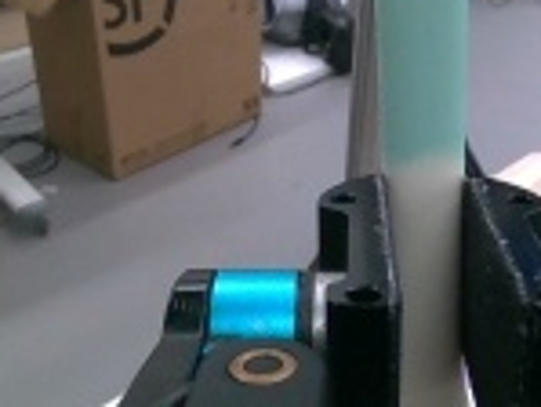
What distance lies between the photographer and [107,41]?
70.70 inches

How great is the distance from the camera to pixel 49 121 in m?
2.059

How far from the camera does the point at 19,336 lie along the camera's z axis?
1500 mm

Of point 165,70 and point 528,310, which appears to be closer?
point 528,310

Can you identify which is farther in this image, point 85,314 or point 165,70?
point 165,70

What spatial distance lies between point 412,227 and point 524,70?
2696mm

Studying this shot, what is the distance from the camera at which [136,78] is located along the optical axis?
6.220 feet

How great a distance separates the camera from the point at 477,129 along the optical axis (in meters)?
2.256

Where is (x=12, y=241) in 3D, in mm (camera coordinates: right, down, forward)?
(-547, 82, 1754)

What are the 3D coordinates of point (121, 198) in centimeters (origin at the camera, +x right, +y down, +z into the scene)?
(-34.6, -1.2, 191.3)

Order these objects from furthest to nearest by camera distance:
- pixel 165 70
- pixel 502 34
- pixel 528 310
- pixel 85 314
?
pixel 502 34, pixel 165 70, pixel 85 314, pixel 528 310

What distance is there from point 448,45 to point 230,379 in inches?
1.87

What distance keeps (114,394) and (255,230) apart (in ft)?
1.818

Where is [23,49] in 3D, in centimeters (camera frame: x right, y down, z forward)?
(-80.3, -50.8, 268.9)

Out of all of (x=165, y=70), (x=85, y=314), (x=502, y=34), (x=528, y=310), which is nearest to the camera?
(x=528, y=310)

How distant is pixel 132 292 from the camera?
161.1 cm

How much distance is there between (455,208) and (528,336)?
0.095 ft

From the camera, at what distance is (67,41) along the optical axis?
1846mm

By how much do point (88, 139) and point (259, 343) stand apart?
1.961 meters

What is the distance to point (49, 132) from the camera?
2.084 meters

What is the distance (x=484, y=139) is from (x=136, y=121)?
37.90 inches

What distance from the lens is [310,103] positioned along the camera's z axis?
7.787 ft

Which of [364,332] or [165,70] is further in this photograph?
[165,70]
